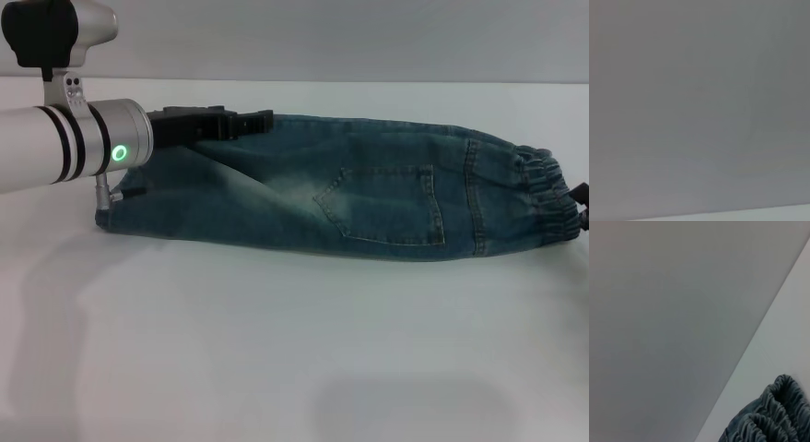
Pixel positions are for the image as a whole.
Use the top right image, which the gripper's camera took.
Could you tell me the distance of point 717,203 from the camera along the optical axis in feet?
1.288

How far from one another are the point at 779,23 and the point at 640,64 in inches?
3.21

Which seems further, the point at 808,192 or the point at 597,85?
the point at 808,192

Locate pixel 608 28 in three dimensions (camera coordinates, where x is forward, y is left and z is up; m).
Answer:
(0.270, 0.043, 0.039)

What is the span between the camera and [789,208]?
16.96 inches

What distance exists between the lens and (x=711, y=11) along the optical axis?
11.34 inches

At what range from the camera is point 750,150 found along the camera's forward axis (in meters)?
0.370

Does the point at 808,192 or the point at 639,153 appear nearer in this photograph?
the point at 639,153

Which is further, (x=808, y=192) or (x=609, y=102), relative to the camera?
(x=808, y=192)

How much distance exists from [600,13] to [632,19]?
0.016 meters

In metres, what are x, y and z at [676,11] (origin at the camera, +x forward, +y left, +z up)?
(0.280, 0.011, 0.049)

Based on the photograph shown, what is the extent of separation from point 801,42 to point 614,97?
11.3cm

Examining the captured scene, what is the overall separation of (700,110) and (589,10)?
96mm

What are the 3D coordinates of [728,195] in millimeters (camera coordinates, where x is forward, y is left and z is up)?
(392, -20, -60)

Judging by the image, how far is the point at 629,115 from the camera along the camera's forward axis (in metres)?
0.309

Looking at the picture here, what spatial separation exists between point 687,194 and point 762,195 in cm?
6.6

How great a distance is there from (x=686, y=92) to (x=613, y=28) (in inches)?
2.47

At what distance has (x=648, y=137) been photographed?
326mm

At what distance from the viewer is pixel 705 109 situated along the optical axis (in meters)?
0.330

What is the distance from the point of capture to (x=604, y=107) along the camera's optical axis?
29.9 cm

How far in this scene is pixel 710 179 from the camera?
37.3cm
